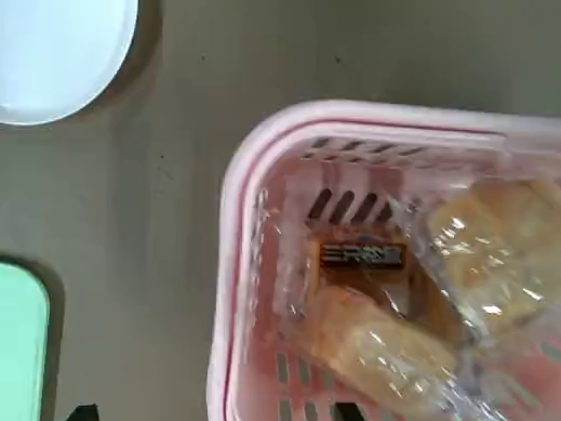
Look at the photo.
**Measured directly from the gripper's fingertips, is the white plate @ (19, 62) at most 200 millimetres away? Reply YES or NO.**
NO.

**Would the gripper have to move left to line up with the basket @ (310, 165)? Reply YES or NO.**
NO.

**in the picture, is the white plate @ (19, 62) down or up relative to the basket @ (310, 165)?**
Up.

